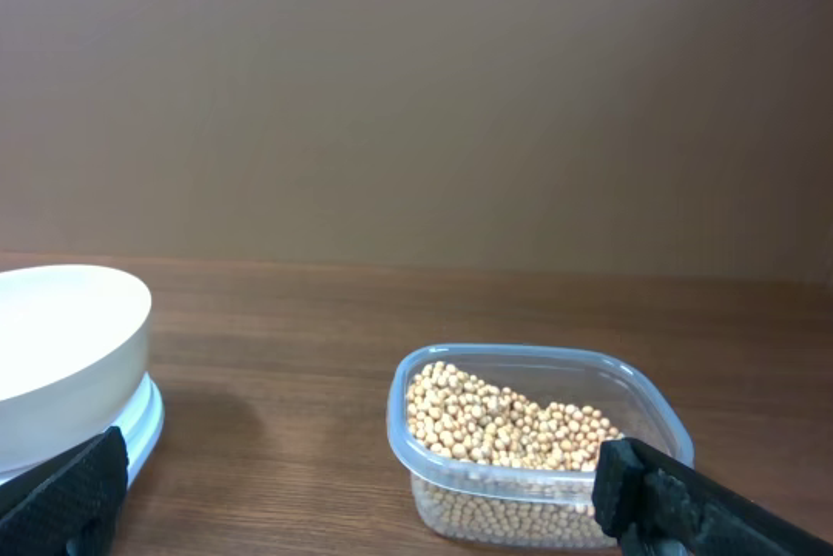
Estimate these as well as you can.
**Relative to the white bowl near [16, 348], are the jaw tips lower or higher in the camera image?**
Lower

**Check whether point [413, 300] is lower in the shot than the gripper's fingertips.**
No

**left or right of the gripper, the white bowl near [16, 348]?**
Left

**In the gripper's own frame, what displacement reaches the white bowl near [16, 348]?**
Left by 10.2 in, down by 5.0 in, forward by 9.2 in

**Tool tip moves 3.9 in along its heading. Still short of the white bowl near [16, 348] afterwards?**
Yes

